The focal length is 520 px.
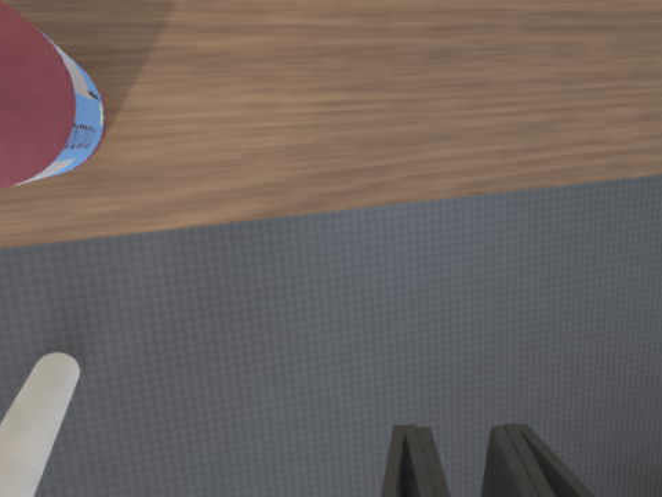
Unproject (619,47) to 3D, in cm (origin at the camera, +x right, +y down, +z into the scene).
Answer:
(17.9, -12.4, 32.9)

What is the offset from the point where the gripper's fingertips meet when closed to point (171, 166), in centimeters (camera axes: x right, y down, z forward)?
(-10.0, -7.5, 18.1)

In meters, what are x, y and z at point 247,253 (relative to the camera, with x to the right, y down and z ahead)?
(-0.190, 0.011, 1.186)

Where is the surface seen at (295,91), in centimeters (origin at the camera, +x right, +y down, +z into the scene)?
(-1.9, -8.2, 27.5)

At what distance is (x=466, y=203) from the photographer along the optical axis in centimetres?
133.0

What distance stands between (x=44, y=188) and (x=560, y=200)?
138.8cm

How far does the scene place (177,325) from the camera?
3.832ft

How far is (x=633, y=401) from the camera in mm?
1630

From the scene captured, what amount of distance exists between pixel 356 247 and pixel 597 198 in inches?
27.72

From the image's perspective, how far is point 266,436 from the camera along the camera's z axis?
1285 mm

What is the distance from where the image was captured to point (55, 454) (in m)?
1.141

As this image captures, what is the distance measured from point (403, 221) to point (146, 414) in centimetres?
75.1

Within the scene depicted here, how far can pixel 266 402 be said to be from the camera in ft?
4.160

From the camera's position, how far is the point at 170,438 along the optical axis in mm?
1212

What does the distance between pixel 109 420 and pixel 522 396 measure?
1090 millimetres

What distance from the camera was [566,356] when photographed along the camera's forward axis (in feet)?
4.981

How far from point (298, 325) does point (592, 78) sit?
39.40 inches

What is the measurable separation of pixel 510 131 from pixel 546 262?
4.008 feet

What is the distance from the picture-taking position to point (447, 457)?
1.460 m
